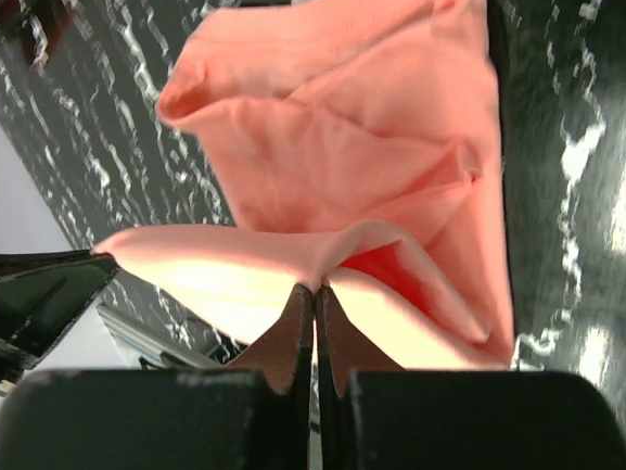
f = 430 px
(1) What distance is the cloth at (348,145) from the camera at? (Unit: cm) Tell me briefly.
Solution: Looks like 25.5 cm.
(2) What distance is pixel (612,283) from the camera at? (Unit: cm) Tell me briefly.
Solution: Looks like 21.4 cm.
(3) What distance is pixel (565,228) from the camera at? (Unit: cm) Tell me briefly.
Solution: Looks like 21.3 cm.
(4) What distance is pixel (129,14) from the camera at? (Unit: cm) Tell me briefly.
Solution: Looks like 32.2 cm.
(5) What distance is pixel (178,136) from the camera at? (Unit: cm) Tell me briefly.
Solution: Looks like 36.8 cm.
